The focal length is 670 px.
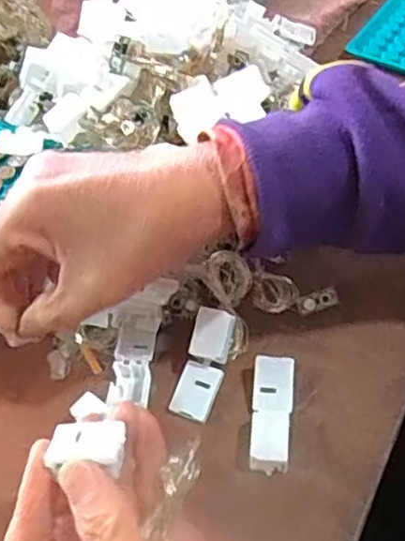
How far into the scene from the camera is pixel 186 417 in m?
0.33

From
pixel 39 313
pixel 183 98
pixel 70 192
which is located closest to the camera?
pixel 70 192

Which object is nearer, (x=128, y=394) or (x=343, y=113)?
(x=343, y=113)

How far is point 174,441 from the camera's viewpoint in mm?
329

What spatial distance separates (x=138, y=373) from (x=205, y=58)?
20.3cm

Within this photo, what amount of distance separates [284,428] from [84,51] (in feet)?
0.83

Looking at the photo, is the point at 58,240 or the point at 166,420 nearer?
the point at 58,240

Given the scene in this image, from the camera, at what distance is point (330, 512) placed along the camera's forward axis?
0.986ft

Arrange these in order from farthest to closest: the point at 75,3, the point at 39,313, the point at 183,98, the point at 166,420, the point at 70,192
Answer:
the point at 75,3 > the point at 183,98 > the point at 166,420 > the point at 39,313 > the point at 70,192

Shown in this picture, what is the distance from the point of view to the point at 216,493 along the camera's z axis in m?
0.31

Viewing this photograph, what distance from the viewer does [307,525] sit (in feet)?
0.98

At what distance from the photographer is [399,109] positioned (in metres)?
0.28

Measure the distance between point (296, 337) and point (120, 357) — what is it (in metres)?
0.09

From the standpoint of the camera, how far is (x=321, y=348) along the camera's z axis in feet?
1.15

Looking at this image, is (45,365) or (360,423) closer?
(360,423)

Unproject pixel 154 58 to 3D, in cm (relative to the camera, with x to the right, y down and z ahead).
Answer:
(-2.9, -12.7, 39.7)

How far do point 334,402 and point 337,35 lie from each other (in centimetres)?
31.1

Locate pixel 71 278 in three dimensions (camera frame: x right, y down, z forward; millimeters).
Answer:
(-54, 3, 283)

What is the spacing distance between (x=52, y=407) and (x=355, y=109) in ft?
0.68

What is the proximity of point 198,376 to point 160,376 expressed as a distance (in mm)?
22

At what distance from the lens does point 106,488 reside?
24.4 centimetres

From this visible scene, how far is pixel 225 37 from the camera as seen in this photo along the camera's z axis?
411mm

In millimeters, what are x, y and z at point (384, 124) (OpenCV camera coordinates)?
(77, -62, 278)
